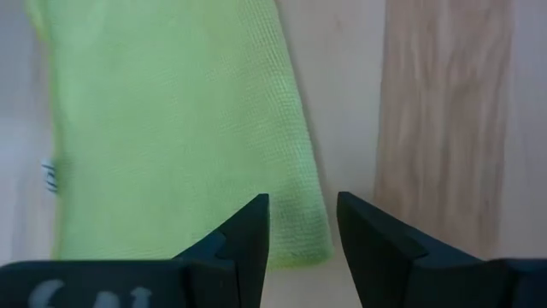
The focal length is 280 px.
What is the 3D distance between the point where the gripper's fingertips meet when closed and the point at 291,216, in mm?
14

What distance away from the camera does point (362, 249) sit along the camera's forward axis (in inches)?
3.18

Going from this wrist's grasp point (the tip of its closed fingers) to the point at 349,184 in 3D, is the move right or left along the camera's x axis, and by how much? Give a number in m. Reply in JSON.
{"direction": "right", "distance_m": 0.022}

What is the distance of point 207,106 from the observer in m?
0.14

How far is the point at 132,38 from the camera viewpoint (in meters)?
0.15

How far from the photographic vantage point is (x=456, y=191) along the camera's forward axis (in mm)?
108

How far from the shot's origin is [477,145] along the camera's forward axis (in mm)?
107

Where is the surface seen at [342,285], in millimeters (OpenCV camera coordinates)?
(29, 56, 120)

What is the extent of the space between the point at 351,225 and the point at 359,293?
0.82 inches

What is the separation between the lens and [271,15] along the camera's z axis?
128 millimetres

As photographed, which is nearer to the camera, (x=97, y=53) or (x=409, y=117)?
(x=409, y=117)

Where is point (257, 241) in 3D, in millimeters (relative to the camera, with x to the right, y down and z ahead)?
(-5, 24, 78)

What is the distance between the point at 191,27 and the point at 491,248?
16.6 cm

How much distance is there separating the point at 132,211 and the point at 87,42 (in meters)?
0.10

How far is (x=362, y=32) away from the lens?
12.1cm

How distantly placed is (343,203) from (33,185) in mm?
197

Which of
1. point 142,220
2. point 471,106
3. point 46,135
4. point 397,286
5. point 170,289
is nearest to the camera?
point 170,289

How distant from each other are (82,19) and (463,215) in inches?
8.88

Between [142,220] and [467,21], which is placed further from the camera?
[142,220]

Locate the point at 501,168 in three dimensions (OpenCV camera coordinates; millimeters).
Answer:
(86, 5, 104)

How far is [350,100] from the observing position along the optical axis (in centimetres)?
12.1

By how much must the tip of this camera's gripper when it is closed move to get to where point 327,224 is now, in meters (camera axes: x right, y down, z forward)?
(0.012, 0.010, 0.010)

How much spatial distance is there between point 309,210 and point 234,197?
3.6 centimetres

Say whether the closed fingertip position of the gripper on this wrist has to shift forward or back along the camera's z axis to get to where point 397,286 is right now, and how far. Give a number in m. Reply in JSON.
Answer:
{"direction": "back", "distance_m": 0.047}

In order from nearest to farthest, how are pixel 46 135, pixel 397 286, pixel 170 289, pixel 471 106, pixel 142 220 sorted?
1. pixel 170 289
2. pixel 397 286
3. pixel 471 106
4. pixel 142 220
5. pixel 46 135

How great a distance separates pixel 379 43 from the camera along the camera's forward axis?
11.8 centimetres

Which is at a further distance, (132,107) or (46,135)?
(46,135)
